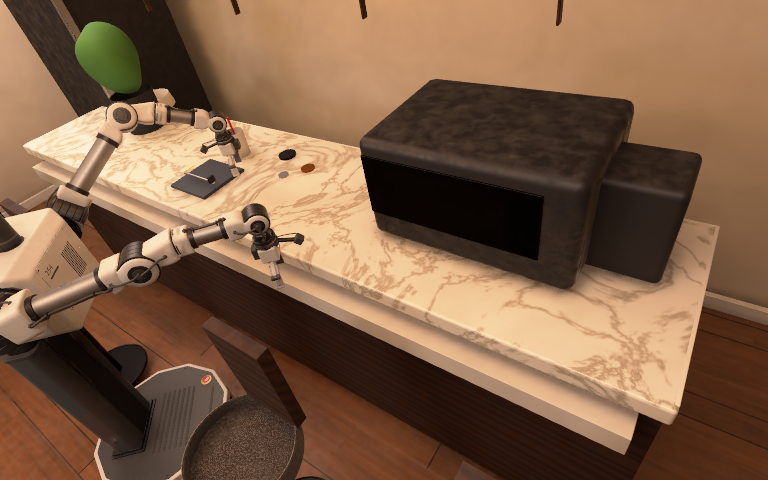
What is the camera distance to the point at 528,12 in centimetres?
188.5

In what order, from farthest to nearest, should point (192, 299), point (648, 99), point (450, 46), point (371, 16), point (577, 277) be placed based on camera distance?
point (192, 299), point (371, 16), point (450, 46), point (648, 99), point (577, 277)

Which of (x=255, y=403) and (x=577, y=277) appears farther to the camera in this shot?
(x=255, y=403)

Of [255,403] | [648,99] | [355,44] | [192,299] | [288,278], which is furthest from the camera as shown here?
[192,299]

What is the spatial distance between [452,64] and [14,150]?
3.85 metres

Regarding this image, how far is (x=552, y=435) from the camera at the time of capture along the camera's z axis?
4.448ft

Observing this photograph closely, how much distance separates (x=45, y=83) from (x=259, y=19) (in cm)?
242.0

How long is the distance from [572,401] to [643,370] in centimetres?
18.2

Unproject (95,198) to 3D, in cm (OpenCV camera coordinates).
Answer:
(-146.3, -21.0, 227.7)

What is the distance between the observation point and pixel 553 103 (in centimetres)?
126.4

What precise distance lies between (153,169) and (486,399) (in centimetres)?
178.9

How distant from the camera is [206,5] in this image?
298.1 centimetres

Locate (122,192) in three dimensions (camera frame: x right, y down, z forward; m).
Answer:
(-1.222, -0.222, 2.100)

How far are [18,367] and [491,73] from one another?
2.18 m

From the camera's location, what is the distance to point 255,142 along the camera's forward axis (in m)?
2.17

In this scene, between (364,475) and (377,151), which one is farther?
(364,475)

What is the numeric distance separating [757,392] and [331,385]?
1.85 m

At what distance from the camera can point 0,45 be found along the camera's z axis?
11.734 feet

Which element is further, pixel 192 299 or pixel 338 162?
pixel 192 299

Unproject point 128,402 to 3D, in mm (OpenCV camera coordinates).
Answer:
(-1031, 656, 1813)

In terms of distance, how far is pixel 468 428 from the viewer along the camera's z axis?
1666 millimetres

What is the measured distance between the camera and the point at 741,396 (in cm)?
187.0

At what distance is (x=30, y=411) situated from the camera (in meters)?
2.37
